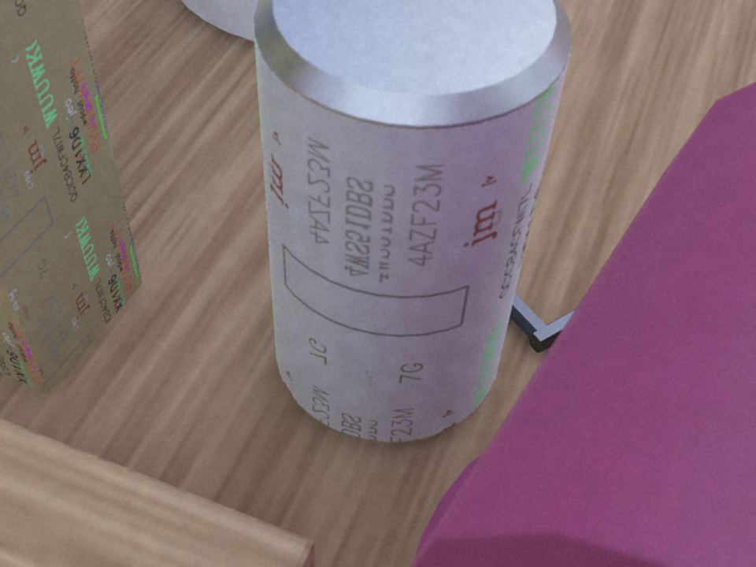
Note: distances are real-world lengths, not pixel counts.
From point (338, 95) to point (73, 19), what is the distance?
0.271 feet

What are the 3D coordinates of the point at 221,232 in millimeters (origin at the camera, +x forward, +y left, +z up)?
(323, 52, 17)

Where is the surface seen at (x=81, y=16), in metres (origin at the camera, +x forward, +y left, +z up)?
(0.231, 0.070, 0.063)

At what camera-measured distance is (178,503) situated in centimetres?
22.7

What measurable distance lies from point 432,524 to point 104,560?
7.4 centimetres

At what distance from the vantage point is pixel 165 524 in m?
0.224

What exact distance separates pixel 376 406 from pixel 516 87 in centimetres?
10.2

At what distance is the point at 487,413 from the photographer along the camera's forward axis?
281 millimetres

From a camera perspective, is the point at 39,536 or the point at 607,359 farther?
the point at 39,536

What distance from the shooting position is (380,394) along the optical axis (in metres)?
0.251

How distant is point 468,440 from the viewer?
27.5cm

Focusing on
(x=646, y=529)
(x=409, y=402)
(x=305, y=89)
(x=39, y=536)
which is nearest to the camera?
(x=646, y=529)

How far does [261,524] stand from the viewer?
225 millimetres

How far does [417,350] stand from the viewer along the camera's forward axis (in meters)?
0.236

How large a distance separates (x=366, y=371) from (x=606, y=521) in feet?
0.466

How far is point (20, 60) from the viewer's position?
0.217 metres

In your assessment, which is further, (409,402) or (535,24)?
(409,402)

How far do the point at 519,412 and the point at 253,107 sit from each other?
25.2 centimetres

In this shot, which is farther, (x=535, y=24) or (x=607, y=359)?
(x=535, y=24)

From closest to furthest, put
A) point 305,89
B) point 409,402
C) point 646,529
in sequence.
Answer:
point 646,529 → point 305,89 → point 409,402

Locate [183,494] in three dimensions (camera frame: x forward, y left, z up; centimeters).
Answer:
(22.9, 4.5, -4.9)

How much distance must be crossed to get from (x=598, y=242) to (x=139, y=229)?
0.499 feet

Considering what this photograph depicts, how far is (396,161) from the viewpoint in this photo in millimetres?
189
